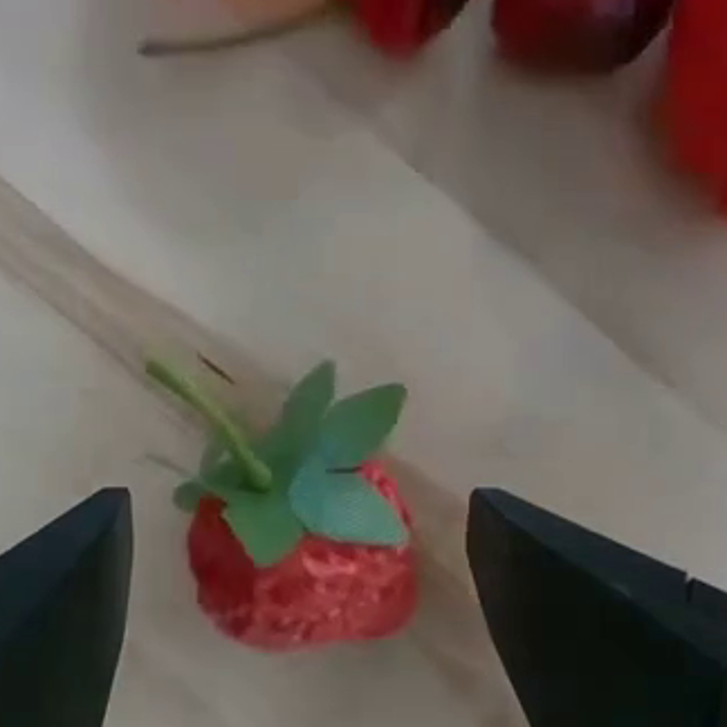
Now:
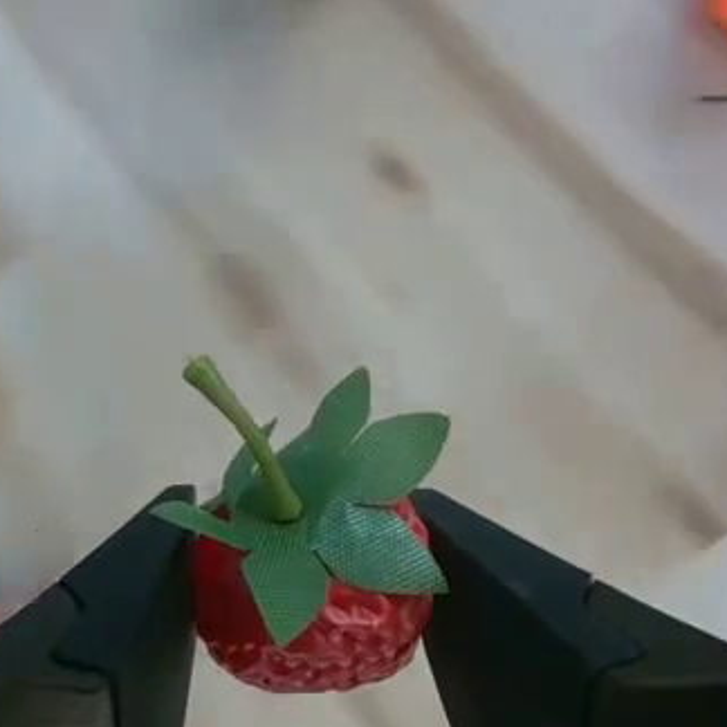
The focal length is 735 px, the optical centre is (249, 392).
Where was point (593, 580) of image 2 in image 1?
on the gripper
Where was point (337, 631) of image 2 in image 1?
moved
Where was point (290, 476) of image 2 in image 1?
on the gripper
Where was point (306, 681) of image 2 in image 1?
on the gripper
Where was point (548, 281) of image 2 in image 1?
out of view
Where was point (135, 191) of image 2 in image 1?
out of view
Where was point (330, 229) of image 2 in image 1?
out of view
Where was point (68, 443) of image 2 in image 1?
out of view
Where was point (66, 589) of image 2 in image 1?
on the gripper
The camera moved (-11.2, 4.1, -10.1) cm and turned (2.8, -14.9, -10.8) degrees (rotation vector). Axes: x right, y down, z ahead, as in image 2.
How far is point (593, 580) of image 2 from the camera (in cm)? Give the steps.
In image 1: it moves with the camera, so can't triangulate
Depth by eye ≈ 7.5 cm
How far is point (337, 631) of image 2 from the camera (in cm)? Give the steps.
In image 1: it moved, so can't triangulate
Depth by eye ≈ 8.6 cm
